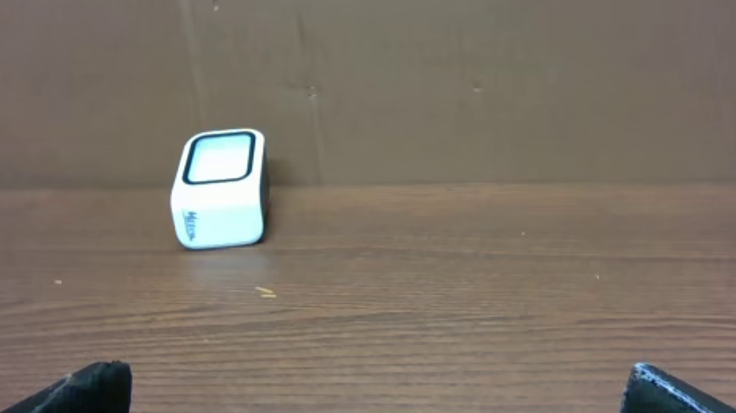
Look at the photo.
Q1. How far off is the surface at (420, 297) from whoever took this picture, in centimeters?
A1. About 43.2 centimeters

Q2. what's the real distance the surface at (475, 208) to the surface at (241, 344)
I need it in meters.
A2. About 0.298 meters

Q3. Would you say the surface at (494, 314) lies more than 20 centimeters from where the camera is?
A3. Yes

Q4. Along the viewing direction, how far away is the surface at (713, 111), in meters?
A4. About 0.556 meters

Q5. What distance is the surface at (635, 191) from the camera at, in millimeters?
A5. About 582 millimeters

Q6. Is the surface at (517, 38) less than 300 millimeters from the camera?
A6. No

